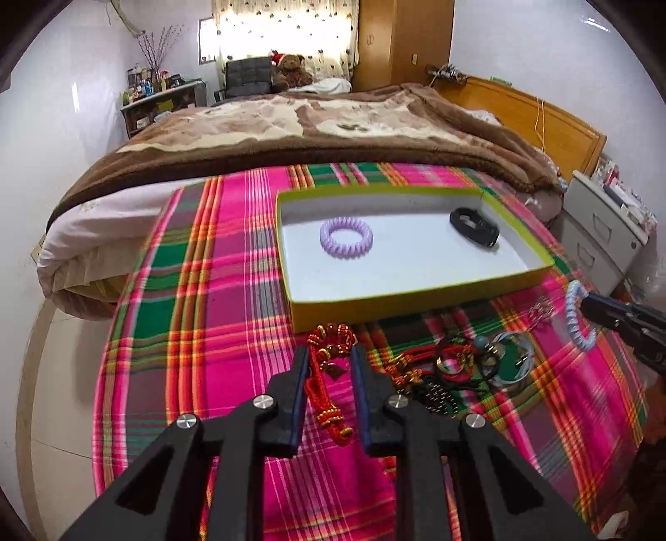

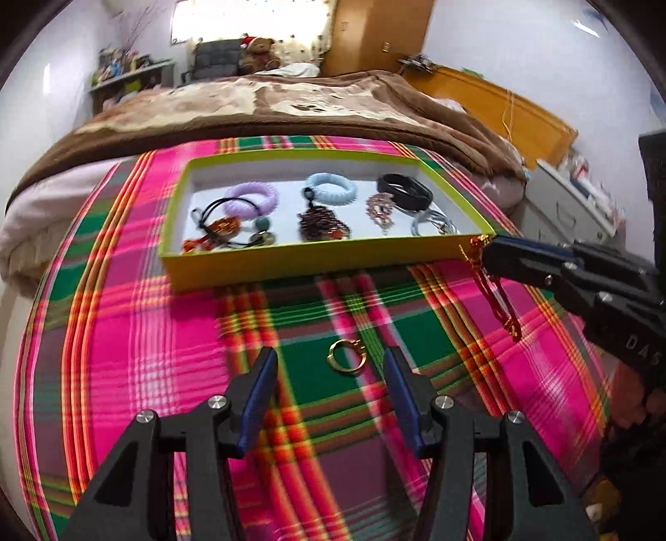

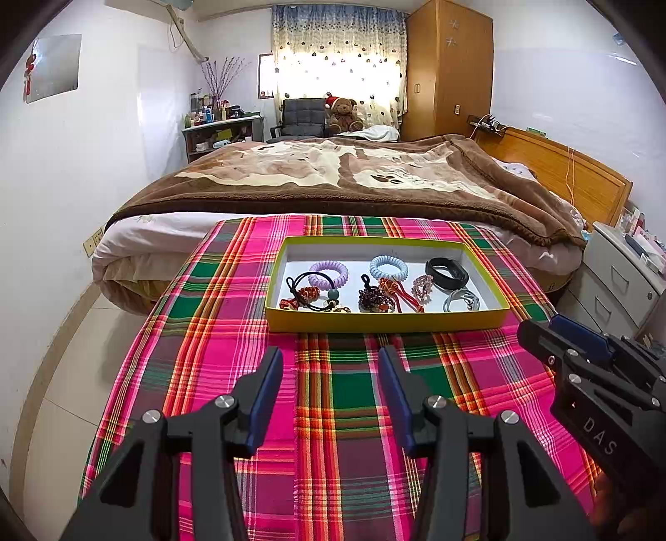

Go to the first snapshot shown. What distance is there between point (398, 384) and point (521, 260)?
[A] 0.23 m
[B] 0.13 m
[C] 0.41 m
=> A
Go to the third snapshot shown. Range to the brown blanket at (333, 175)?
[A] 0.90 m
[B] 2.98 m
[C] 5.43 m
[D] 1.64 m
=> A
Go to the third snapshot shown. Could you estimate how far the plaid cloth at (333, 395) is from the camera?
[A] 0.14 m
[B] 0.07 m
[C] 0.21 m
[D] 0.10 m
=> C
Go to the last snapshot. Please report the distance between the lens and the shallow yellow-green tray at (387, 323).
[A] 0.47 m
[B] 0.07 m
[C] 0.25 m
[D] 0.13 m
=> C
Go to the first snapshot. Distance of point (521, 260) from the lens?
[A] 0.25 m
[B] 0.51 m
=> A
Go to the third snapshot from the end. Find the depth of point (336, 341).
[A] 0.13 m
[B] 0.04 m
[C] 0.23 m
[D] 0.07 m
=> A
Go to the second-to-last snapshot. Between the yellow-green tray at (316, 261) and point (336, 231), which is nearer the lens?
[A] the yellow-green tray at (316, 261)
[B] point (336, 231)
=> A
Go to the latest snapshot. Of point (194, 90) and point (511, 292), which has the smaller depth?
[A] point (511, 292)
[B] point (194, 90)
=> A
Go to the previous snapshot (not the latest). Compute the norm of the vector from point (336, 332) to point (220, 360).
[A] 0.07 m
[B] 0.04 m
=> A
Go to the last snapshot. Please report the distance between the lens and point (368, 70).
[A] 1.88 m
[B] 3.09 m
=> A
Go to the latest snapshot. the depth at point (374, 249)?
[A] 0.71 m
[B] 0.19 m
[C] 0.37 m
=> C
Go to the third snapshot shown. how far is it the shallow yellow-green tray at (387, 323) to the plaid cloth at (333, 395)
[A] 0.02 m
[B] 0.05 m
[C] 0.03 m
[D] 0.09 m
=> D
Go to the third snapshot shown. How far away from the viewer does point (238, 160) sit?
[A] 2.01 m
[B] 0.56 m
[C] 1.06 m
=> C
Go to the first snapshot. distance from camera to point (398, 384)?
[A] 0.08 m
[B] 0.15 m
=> B
